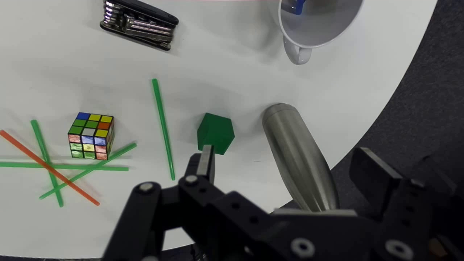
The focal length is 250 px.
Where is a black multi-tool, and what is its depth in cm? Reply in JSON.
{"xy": [139, 23], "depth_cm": 30.5}
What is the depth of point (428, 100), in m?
1.52
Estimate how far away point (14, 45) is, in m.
0.33
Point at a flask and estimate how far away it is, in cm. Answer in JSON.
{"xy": [295, 152], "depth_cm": 35.3}
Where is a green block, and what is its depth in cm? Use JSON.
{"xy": [216, 132], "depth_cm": 41.3}
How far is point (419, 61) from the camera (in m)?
1.32
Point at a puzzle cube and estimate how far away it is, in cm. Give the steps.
Location: (91, 136)
Edges: (87, 159), (93, 113)
Size in the image = √((93 - 87)² + (159 - 113)²) = 46 px
Real size ≈ 7.6 cm
Distance = focal length · real size / size in the image = 250 · 7.6 / 46 = 41.3 cm
